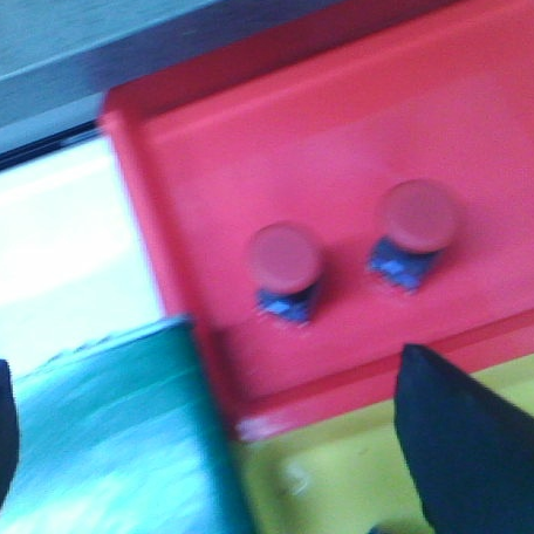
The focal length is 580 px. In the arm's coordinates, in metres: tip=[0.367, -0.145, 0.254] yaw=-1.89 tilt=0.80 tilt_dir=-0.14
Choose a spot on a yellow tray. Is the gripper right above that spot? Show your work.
Yellow tray: pixel (333, 476)
Where the gripper would land: (288, 461)
Gap right in the image: about 0.022 m
Gap up in the image: about -0.007 m
Image right, in the arm's axes = (cos(yaw), sin(yaw)) = (cos(-1.89), sin(-1.89)) = (-0.314, -0.949)
Image up, in the arm's axes = (-sin(yaw), cos(yaw)) = (0.949, -0.314)
Move = gap right * image right + gap up * image up = 0.022 * (-0.314, -0.949) + (-0.007) * (0.949, -0.314) = (-0.014, -0.019) m
New position = tip + move = (0.367, -0.145) + (-0.014, -0.019) = (0.353, -0.164) m
Length of the move = sqrt((-0.014)^2 + (-0.019)^2) = 0.024 m
Lined up (within 0.02 m)? 0.024 >= 0.02, so no
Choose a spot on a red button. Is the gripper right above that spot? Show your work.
Red button: pixel (286, 261)
Where the gripper would land: (288, 461)
Gap right in the image: about 0.010 m
Gap up in the image: about 0.088 m
Image right, in the arm's axes = (cos(yaw), sin(yaw)) = (cos(-1.89), sin(-1.89)) = (-0.314, -0.949)
Image up, in the arm's axes = (-sin(yaw), cos(yaw)) = (0.949, -0.314)
Move = gap right * image right + gap up * image up = 0.010 * (-0.314, -0.949) + 0.088 * (0.949, -0.314) = (0.080, -0.037) m
New position = tip + move = (0.367, -0.145) + (0.080, -0.037) = (0.447, -0.182) m
Length of the move = sqrt(0.080^2 + (-0.037)^2) = 0.088 m
Lined up (within 0.02 m)? 0.088 >= 0.02, so no
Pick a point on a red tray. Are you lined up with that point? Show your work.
Red tray: pixel (459, 97)
Where the gripper would land: (288, 461)
Gap right in the image: about 0.127 m
Gap up in the image: about 0.218 m
Image right, in the arm's axes = (cos(yaw), sin(yaw)) = (cos(-1.89), sin(-1.89)) = (-0.314, -0.949)
Image up, in the arm's axes = (-sin(yaw), cos(yaw)) = (0.949, -0.314)
Move = gap right * image right + gap up * image up = 0.127 * (-0.314, -0.949) + 0.218 * (0.949, -0.314) = (0.167, -0.189) m
New position = tip + move = (0.367, -0.145) + (0.167, -0.189) = (0.534, -0.334) m
Length of the move = sqrt(0.167^2 + (-0.189)^2) = 0.252 m
Lined up (within 0.02 m)? 0.252 >= 0.02, so no
